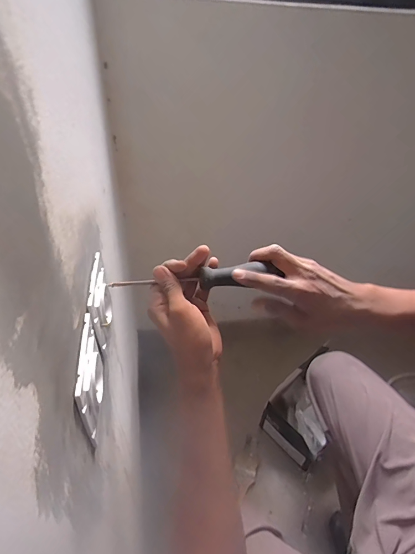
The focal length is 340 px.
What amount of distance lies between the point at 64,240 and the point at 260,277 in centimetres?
19.9

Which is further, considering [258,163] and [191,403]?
[258,163]

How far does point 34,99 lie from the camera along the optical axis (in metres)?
0.202

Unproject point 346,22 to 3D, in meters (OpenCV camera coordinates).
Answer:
(0.253, -0.465, 0.613)

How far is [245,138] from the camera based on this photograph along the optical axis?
0.847 metres

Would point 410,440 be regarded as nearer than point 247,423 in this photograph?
Yes

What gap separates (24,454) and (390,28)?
0.832 m

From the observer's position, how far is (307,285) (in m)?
0.379

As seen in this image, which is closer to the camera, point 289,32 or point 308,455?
point 289,32

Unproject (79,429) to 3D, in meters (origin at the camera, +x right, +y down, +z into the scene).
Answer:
(-0.095, 0.113, 0.249)

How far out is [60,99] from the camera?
17.49 inches

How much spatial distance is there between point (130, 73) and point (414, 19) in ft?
1.753

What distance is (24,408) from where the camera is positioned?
152 millimetres

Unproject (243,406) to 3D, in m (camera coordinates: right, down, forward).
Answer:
(0.127, 0.453, 1.176)

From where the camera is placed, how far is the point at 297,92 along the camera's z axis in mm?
707

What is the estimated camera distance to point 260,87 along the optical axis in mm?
727

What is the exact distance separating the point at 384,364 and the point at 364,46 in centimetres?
98.4

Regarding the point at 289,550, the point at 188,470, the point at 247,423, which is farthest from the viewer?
the point at 247,423

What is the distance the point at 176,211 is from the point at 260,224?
0.263 meters

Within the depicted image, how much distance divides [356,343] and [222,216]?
654 millimetres

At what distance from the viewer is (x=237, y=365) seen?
3.934 feet

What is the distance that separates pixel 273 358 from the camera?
1207mm

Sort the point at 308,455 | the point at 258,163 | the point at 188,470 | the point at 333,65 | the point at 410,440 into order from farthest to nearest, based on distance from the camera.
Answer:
the point at 258,163
the point at 308,455
the point at 333,65
the point at 410,440
the point at 188,470
